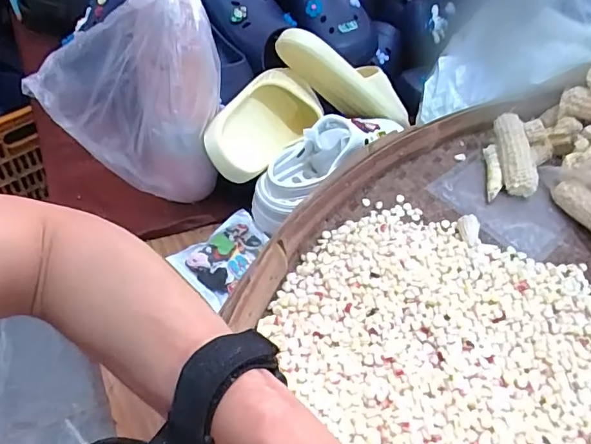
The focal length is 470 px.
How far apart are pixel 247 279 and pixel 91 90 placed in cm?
25.5

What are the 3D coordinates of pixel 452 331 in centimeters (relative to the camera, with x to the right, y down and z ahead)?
(14.9, 10.4, 45.1)

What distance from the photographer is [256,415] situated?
19.5cm

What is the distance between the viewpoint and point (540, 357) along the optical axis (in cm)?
44.7

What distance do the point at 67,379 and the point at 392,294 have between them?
0.884 meters

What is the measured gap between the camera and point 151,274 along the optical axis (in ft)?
0.812

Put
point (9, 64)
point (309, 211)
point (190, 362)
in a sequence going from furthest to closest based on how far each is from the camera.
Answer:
point (9, 64) > point (309, 211) > point (190, 362)

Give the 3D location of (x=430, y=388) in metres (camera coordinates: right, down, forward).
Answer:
(0.119, 0.147, 0.417)

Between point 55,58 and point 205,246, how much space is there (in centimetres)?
24.9

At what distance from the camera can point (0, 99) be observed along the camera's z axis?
46.68 inches

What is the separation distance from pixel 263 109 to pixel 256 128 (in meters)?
0.058

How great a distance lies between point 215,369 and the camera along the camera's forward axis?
20.7 cm

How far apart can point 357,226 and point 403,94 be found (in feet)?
1.041

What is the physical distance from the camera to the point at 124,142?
0.540 meters

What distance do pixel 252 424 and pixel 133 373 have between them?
0.075m

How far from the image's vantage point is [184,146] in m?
0.526

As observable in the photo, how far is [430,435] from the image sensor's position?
1.263ft

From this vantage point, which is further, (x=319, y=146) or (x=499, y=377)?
(x=319, y=146)

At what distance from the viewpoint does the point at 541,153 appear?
0.630 metres

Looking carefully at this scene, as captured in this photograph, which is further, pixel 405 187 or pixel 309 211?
pixel 405 187

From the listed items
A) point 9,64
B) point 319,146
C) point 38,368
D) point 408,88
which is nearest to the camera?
point 319,146

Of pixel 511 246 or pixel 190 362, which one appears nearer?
pixel 190 362

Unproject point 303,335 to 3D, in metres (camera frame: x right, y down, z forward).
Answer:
(0.008, 0.104, 0.438)
